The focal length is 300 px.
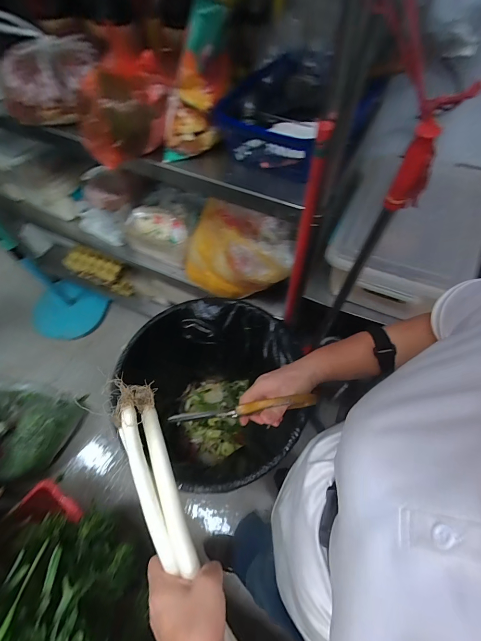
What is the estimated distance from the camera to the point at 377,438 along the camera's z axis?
22.5 cm

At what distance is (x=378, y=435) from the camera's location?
0.741 ft

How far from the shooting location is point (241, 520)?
3.940 feet

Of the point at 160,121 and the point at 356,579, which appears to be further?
the point at 160,121

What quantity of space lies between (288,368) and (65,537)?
776mm

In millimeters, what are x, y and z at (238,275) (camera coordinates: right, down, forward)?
(-4, -118, 775)

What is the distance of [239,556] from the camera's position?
1.132 meters

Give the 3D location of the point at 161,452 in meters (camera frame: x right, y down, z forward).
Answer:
(-0.096, 0.163, 0.365)

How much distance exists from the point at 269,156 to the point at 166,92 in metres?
0.245

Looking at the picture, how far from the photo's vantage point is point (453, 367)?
21.4cm

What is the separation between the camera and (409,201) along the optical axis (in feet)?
1.304

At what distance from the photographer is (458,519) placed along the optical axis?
0.534 ft

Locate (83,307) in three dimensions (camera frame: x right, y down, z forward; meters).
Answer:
(-0.955, -0.078, 1.818)

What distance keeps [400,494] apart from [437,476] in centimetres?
2.9

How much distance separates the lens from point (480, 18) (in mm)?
495

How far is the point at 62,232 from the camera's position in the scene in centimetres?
137.7

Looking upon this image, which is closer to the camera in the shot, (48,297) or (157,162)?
(157,162)

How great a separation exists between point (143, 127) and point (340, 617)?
2.529ft

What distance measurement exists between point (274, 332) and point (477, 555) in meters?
0.686

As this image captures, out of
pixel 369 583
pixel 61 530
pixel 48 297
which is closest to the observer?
pixel 369 583

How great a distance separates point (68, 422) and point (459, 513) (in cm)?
158.5

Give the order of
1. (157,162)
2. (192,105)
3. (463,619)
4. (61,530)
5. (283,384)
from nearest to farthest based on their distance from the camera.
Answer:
1. (463,619)
2. (283,384)
3. (192,105)
4. (157,162)
5. (61,530)

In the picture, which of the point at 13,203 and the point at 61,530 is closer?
the point at 61,530
